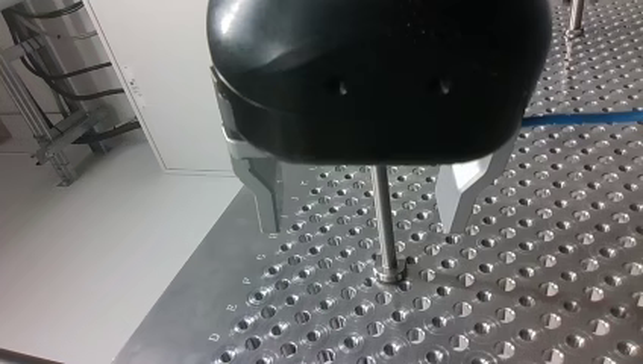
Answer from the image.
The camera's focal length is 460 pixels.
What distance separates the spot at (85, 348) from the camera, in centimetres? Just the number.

119.4

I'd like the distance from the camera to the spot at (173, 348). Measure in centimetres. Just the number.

24.5

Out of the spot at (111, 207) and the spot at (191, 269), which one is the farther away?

spot at (111, 207)

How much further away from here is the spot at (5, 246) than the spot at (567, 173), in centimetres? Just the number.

131.1

